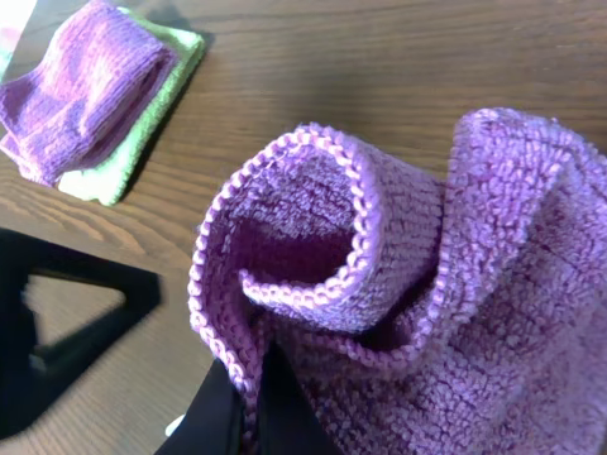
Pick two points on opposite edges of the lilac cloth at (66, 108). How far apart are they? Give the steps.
Physical size ≈ 15.1 cm
Edge pixels: (14, 161), (144, 31)
Apparent size = sqrt((144 - 14)^2 + (161 - 31)^2) = 184 px
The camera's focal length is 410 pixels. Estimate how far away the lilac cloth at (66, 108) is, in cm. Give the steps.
Depth = focal length * physical size / apparent size = 410 * 15.1 / 184 = 33.6 cm
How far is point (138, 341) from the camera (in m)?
0.293
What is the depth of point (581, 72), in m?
0.180
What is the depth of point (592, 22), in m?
0.184
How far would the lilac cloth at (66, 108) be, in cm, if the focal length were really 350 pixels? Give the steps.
Depth = focal length * physical size / apparent size = 350 * 15.1 / 184 = 28.7 cm
